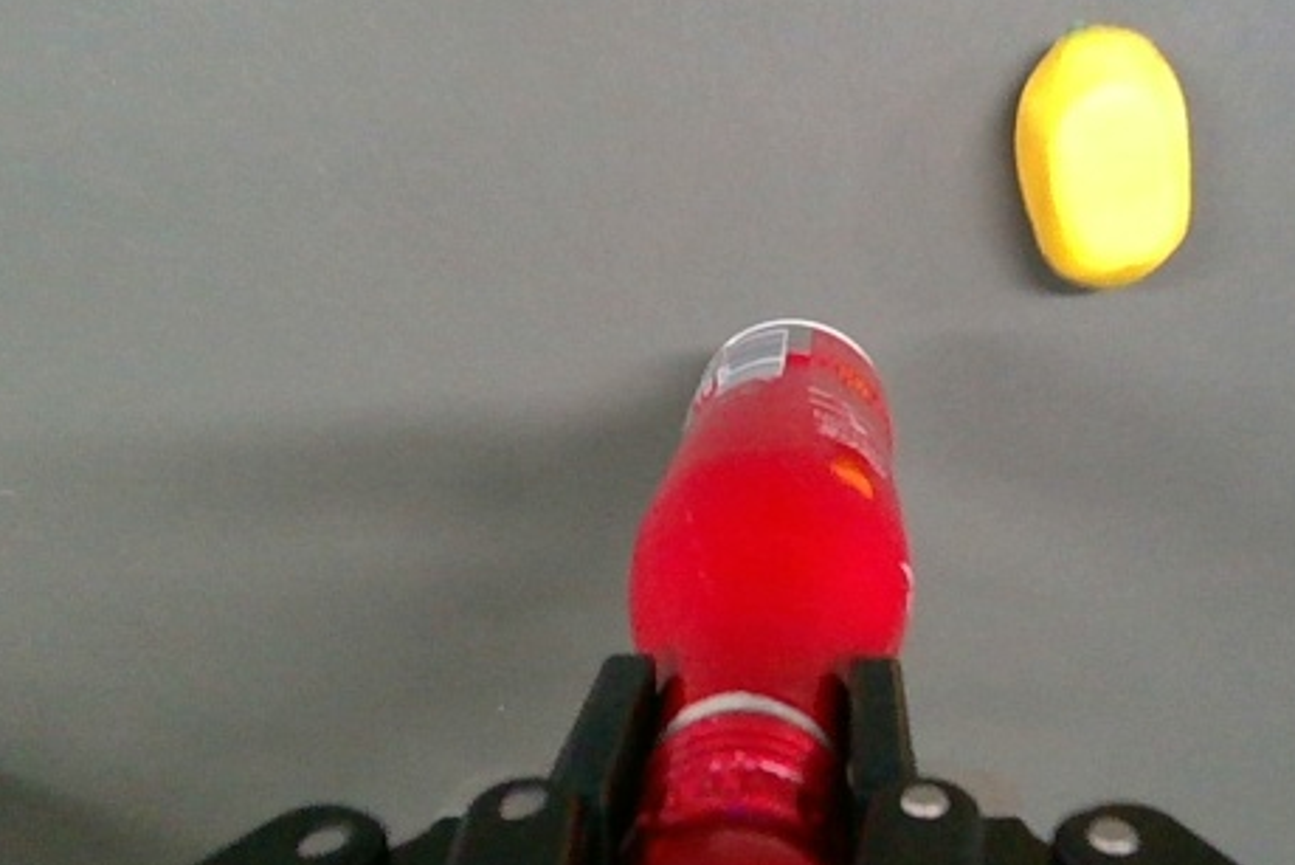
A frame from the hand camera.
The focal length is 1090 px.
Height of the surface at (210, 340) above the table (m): 0.000
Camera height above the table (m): 0.378
